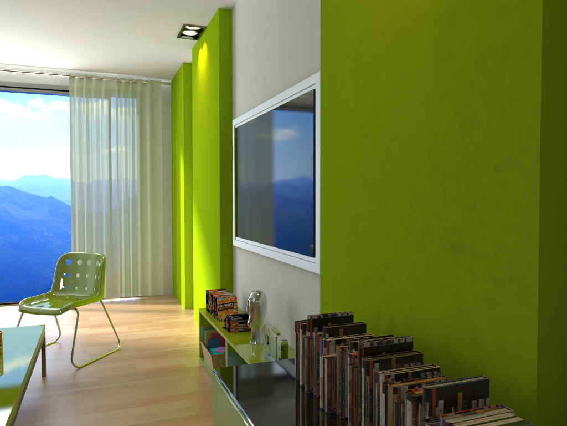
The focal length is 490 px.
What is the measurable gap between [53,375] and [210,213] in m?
1.63

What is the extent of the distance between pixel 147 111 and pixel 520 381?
543 cm

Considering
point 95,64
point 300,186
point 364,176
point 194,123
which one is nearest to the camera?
point 364,176

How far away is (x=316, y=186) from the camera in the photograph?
2291mm

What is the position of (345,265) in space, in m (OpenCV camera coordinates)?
(0.24, 0.20, 1.88)

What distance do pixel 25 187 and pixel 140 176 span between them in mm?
6634

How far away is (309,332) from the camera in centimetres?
157

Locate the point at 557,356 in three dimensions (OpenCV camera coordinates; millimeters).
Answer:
(609, 320, 1092)

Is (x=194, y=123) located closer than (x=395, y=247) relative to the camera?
No

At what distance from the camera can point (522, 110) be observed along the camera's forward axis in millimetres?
1098

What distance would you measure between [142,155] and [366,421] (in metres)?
5.12

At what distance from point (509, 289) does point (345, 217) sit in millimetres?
807

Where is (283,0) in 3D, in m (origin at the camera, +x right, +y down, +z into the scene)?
(0.00, -1.18, 2.74)

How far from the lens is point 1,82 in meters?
5.38

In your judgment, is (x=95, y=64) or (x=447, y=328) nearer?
(x=447, y=328)

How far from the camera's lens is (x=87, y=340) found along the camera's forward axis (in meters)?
4.13

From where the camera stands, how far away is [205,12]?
3.82 meters

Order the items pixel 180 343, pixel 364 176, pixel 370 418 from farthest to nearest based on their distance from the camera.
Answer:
1. pixel 180 343
2. pixel 364 176
3. pixel 370 418

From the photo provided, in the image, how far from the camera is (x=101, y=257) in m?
3.87

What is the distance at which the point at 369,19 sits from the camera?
170 cm

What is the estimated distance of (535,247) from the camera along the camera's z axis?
1.07 m

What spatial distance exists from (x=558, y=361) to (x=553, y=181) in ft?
1.31
